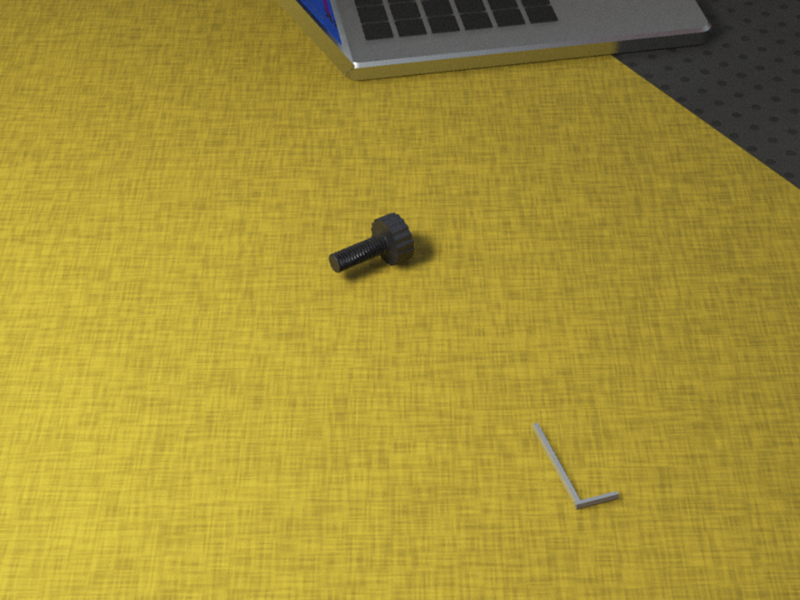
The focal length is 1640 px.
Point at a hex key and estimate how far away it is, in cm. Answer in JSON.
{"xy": [566, 478], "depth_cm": 67.6}
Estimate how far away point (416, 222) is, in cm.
81.4
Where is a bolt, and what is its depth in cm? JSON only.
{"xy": [381, 243], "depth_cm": 77.8}
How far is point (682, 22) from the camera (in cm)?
93.1
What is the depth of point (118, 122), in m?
0.885
